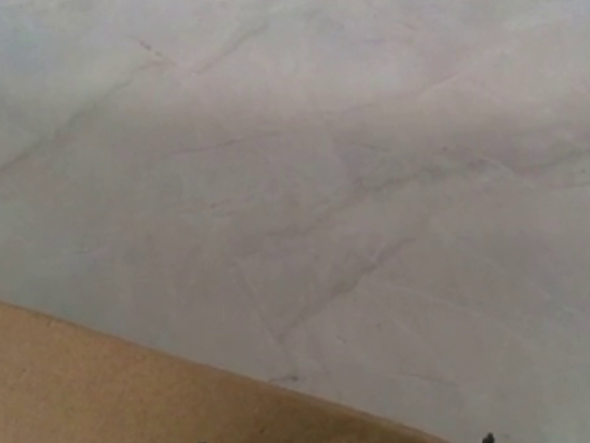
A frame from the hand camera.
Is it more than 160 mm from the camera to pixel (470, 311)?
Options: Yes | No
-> Yes
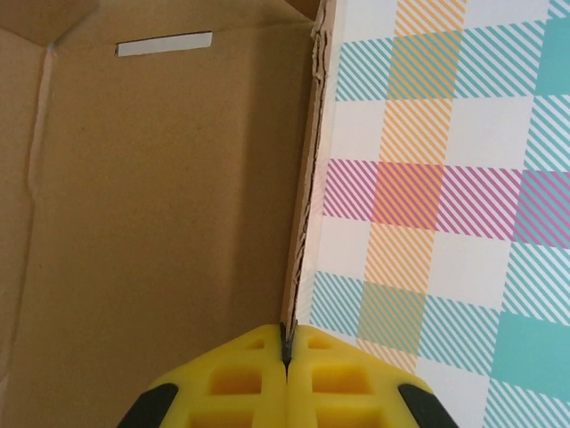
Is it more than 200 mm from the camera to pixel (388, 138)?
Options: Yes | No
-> Yes
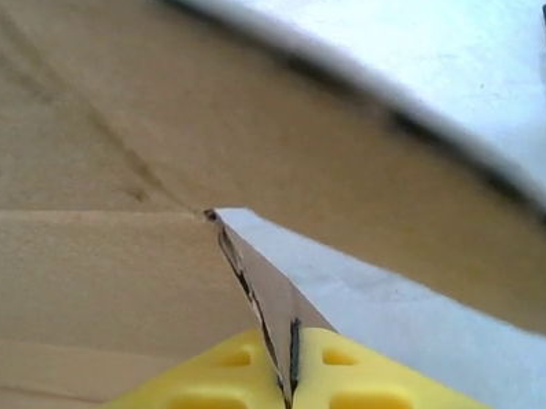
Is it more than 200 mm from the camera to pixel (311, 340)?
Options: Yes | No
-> No
